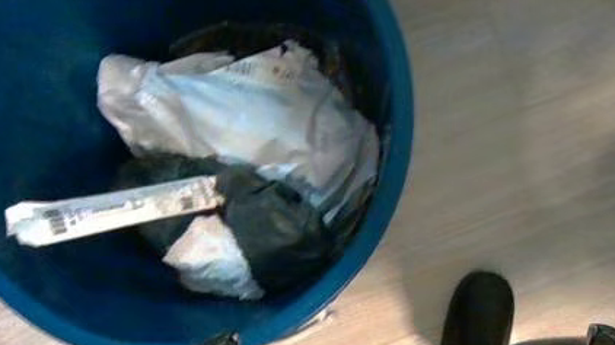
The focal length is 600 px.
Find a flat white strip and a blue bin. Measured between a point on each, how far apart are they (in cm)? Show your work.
Flat white strip: pixel (112, 210), depth: about 40.0 cm
Blue bin: pixel (47, 302), depth: about 36.0 cm
Gap in the image plane: about 6.3 cm
Depth gap = 40.0 - 36.0 = 4.0 cm
Distance = sqrt(gap in the image plane^2 + depth gap^2) = sqrt(6.3^2 + 4.0^2) = 7.5 cm
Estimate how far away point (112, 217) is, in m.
0.400
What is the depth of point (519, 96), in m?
0.618
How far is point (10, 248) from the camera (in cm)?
37.5
